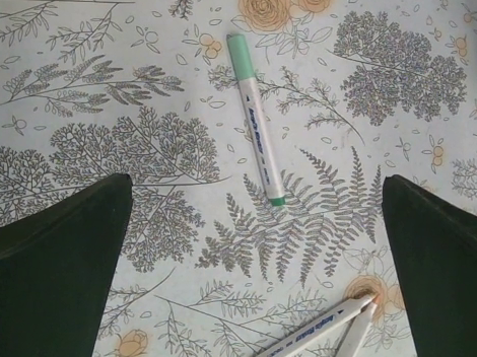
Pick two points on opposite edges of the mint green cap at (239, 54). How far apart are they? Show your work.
Physical span ~ 3.2 cm
Opposite edges: (234, 34), (246, 79)
Span in the image = sqrt((246 - 234)**2 + (79 - 34)**2) = 47 px
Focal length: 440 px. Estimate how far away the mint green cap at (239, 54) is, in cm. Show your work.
Depth = focal length * physical span / span in the image = 440 * 3.2 / 47 = 30.0 cm
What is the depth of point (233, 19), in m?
0.309
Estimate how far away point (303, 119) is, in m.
0.325
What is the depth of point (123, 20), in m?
0.285
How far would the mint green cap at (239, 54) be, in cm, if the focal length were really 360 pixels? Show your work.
Depth = focal length * physical span / span in the image = 360 * 3.2 / 47 = 24.5 cm
